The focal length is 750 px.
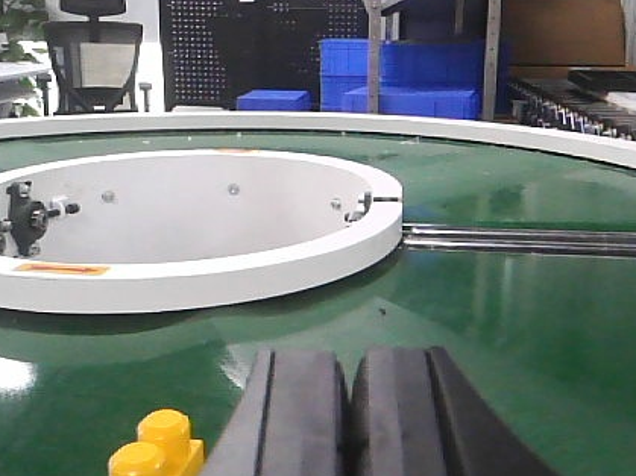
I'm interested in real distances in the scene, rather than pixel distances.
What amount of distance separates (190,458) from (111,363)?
21.0 cm

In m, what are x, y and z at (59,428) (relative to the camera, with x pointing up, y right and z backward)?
(-0.122, -0.165, -0.500)

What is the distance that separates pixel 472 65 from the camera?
3081mm

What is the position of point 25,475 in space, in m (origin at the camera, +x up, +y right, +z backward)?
(-0.136, -0.167, -0.449)

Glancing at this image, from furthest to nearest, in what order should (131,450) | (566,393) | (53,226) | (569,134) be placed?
1. (569,134)
2. (53,226)
3. (566,393)
4. (131,450)

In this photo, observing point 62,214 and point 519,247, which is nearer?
point 519,247

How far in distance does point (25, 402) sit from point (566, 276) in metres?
0.516

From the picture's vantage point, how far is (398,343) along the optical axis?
2.028 feet

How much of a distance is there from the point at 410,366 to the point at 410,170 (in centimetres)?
114.5

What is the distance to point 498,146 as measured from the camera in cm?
151.3

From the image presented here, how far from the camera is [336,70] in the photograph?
3.534 metres

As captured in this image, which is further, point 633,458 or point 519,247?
point 519,247

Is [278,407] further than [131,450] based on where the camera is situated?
No

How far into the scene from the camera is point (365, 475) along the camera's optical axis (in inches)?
3.35

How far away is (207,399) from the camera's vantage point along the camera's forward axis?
53.2cm

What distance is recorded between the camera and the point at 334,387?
10.3cm

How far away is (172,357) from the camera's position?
23.44 inches

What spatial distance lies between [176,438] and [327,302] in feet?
1.059

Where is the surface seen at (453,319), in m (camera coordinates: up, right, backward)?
(-0.072, 0.119, -0.664)

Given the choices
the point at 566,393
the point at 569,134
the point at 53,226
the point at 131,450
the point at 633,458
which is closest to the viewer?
the point at 131,450

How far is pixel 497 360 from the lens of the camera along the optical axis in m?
0.584

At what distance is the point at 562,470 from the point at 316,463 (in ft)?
1.314

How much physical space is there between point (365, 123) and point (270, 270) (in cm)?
104.6
